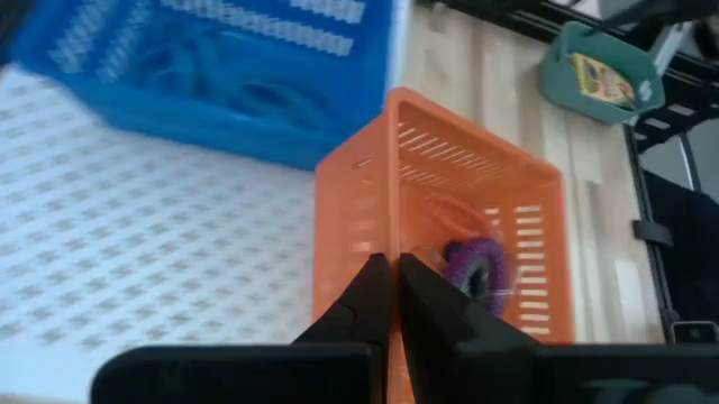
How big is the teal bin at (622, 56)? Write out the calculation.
Real size ≈ 16.8 cm
Edge pixels: (546, 54), (663, 104)
Size in pixels = √((663 - 546)² + (104 - 54)²) = 127 px
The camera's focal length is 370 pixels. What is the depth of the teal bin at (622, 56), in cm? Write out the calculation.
Depth = focal length · real size / size in pixels = 370 · 16.8 / 127 = 48.9 cm
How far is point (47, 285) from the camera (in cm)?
27.7
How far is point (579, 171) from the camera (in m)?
0.48
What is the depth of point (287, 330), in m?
0.31
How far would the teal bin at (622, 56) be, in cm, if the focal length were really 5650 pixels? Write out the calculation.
Depth = focal length · real size / size in pixels = 5650 · 16.8 / 127 = 747.4 cm
